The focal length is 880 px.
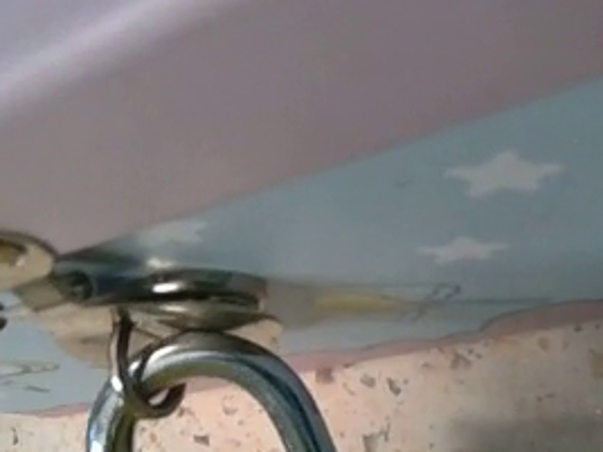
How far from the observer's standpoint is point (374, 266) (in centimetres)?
7.0

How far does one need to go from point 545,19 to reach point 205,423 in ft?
0.337

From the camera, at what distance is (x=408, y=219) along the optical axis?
0.061 meters

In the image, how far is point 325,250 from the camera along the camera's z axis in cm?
6.6

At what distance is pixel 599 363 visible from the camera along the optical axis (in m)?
0.095

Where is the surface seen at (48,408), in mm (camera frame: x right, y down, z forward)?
(-39, 29, 140)

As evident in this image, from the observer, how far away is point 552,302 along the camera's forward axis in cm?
8.6

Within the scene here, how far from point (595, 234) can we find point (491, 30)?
0.030 metres

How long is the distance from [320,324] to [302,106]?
0.144ft

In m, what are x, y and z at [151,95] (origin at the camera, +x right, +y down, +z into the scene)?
(-0.007, -0.006, 0.045)

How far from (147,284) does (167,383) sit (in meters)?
0.011

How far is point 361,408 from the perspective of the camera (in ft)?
0.376

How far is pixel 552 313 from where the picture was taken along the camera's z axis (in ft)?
0.297

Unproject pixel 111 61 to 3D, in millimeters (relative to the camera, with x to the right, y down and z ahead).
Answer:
(-8, -7, 42)

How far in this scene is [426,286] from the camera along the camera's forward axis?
0.251 ft

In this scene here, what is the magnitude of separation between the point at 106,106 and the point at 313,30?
0.038 feet

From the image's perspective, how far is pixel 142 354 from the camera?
0.077m
